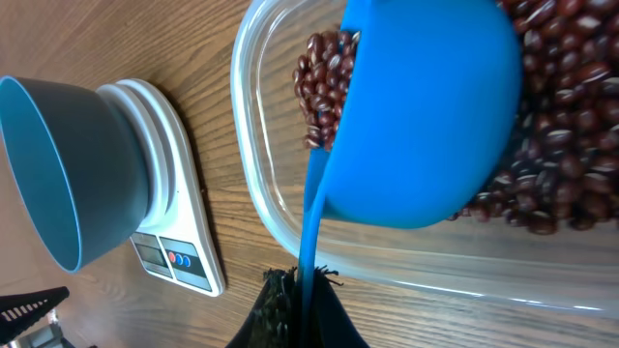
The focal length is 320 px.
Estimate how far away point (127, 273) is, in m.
0.47
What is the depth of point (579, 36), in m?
0.10
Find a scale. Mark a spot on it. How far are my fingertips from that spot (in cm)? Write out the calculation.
Where the fingertips would meet: at (306, 287), depth ≈ 9.5 cm
Scale: at (170, 240), depth ≈ 31.6 cm
Forward = object depth - fingertip depth = 31.6 - 9.5 = 22.1 cm
Right of the fingertips ≈ -13.8 cm
Down from the fingertips ≈ 3.4 cm
Total distance = √(forward² + right² + down²) = √(22.1² + (-13.8)² + 3.4²) = 26.3 cm
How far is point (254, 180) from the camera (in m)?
0.14
